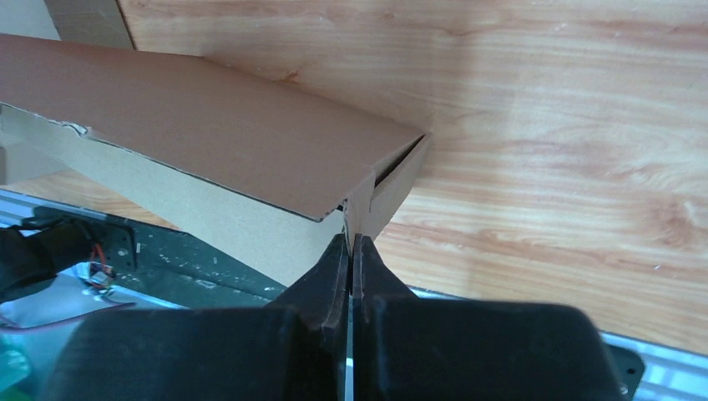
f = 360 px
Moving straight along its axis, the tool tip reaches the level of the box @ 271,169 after 1.0 inches.
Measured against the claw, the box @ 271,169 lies left.
